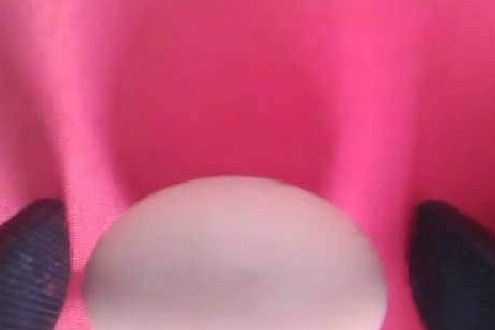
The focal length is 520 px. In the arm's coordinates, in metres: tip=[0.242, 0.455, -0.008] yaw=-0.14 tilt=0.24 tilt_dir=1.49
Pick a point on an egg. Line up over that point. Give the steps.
Egg: pixel (236, 273)
Going straight down, the gripper lands at: (245, 238)
Offset right in the image: about -0.002 m
Offset up in the image: about 0.007 m (as if seen from straight overhead; perspective puts the point's pixel below the landing spot)
Image right, in the arm's axes = (cos(yaw), sin(yaw)) = (cos(-0.14), sin(-0.14)) = (0.990, -0.140)
Image up, in the arm's axes = (-sin(yaw), cos(yaw)) = (0.140, 0.990)
Move = offset right * image right + offset up * image up = -0.002 * (0.990, -0.140) + 0.007 * (0.140, 0.990) = (-0.001, 0.007) m
New position = tip + move = (0.242, 0.455) + (-0.001, 0.007) = (0.241, 0.462) m
Distance to move = sqrt((-0.001)^2 + 0.007^2) = 0.007 m
Lined up before moving (within 0.02 m)? 0.007 < 0.02, so yes
